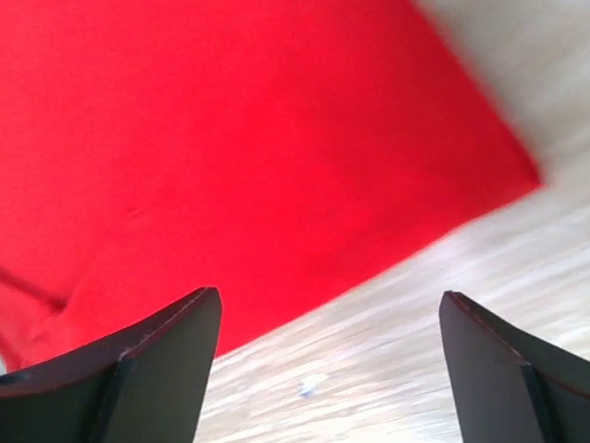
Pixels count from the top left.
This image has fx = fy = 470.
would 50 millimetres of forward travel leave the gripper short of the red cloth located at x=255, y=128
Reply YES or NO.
YES
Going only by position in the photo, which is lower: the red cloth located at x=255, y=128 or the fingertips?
the fingertips
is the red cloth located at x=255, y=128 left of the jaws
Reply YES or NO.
YES
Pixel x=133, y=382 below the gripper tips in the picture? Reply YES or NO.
YES
